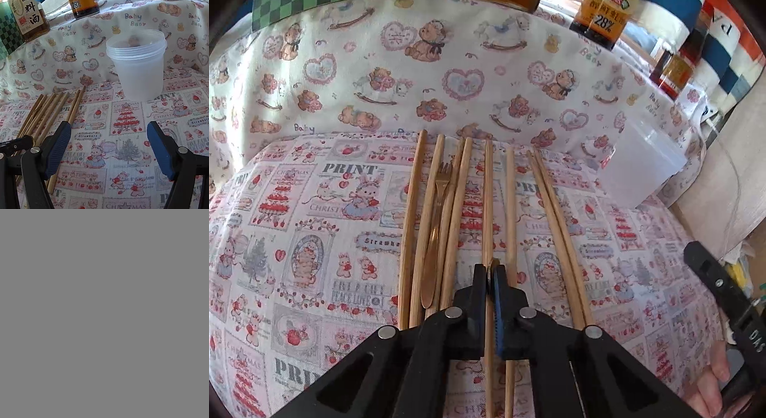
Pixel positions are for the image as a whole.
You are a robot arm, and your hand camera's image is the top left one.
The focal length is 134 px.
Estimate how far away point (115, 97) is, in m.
0.26
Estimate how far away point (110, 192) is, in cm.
12.0
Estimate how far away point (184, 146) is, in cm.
14.2
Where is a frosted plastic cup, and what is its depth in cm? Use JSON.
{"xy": [137, 67], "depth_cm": 17.5}
